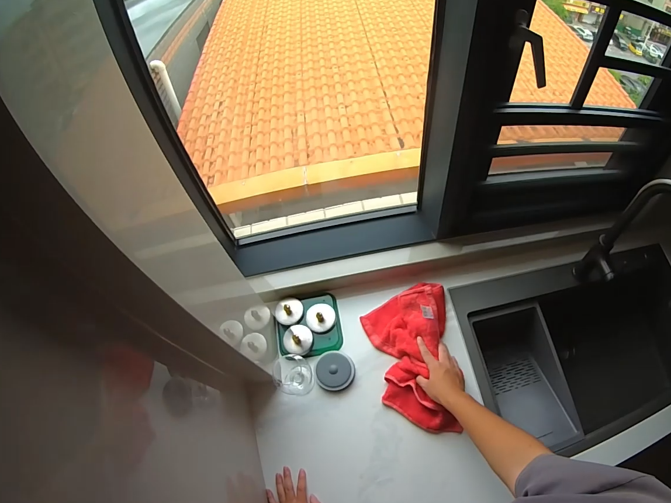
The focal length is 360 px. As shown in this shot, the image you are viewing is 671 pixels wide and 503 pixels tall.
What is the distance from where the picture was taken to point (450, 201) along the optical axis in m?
0.71

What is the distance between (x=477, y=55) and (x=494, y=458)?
0.59 meters

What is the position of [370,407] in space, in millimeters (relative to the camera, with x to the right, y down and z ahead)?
(64, 331, 711)

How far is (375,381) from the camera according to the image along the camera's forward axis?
73.4 centimetres

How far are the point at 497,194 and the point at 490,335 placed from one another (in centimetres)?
46.3

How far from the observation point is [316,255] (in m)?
0.88

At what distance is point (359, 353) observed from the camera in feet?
2.55

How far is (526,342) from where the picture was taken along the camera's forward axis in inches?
35.54

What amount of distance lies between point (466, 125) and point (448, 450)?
0.63m

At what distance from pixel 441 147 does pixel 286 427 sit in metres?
0.66

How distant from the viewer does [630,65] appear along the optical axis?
1.481 ft

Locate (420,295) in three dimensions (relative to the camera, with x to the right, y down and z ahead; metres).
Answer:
(0.188, 0.098, 0.772)

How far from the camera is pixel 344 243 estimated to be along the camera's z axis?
872 mm

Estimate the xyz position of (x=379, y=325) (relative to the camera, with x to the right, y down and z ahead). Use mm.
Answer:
(97, 168, 793)

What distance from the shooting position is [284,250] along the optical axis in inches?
34.86

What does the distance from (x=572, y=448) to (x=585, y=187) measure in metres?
0.67

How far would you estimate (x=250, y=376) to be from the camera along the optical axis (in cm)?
68.2

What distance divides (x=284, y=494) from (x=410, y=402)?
1.130ft
